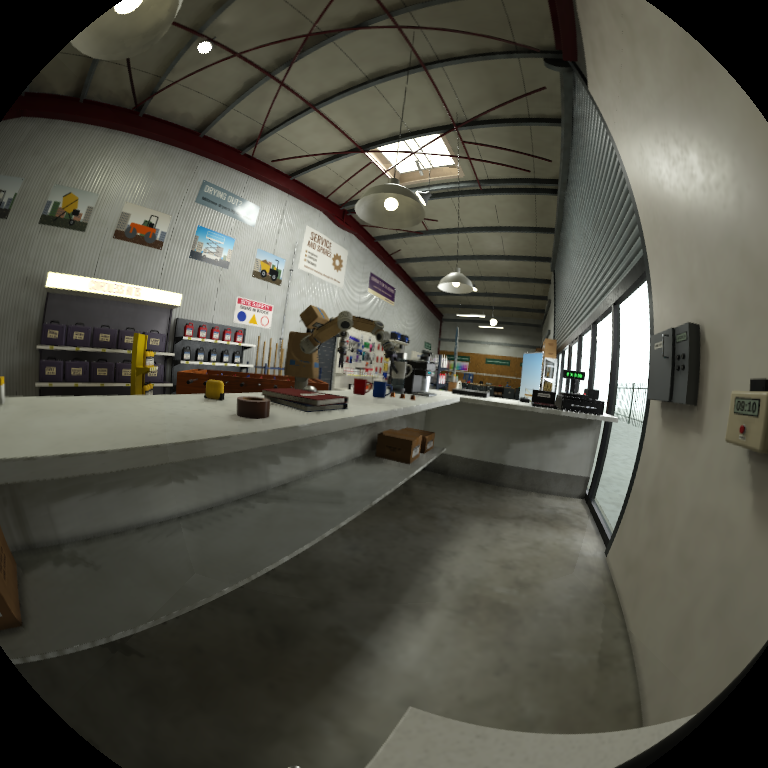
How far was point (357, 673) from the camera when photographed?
62.4 centimetres

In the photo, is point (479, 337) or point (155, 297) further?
point (479, 337)

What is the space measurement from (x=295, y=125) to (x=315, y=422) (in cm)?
519.6

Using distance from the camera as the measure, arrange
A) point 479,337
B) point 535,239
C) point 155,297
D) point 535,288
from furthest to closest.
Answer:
point 479,337 > point 535,288 > point 535,239 > point 155,297

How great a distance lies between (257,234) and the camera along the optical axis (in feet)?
14.75

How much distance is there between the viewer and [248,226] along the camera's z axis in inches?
168.03

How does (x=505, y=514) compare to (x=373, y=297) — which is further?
(x=373, y=297)

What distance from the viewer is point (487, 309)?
41.799ft

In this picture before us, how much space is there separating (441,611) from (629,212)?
2955mm

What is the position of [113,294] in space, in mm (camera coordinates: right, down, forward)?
(-3364, -1113, 2190)

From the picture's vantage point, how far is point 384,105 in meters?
2.74

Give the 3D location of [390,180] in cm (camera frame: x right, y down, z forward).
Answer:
(3.8, -118.4, 133.2)

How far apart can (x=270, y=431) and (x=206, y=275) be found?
4.57m

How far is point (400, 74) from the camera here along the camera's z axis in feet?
6.44

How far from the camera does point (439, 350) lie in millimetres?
14836

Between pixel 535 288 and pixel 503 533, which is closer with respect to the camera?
pixel 503 533

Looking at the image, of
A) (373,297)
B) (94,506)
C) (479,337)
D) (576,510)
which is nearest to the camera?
(94,506)

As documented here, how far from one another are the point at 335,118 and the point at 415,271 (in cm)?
735.3

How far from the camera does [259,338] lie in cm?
482.4

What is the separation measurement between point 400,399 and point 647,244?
78.11 inches

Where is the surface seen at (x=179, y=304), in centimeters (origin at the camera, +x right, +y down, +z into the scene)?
(-288.0, -112.0, 310.3)

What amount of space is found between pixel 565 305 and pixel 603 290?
131.11 inches

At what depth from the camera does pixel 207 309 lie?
3.93 metres
